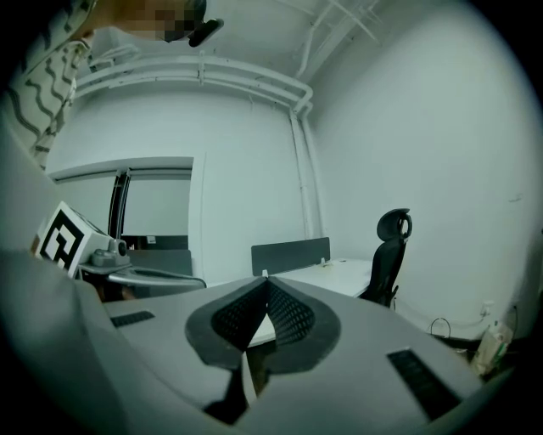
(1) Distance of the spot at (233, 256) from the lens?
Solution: 39.4 inches
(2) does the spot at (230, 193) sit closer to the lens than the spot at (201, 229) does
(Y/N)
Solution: N
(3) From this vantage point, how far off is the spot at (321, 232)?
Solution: 52.8 inches
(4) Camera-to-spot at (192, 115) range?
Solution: 41.0 inches
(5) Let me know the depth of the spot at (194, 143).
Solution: 40.1 inches
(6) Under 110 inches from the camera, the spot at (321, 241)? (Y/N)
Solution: Y
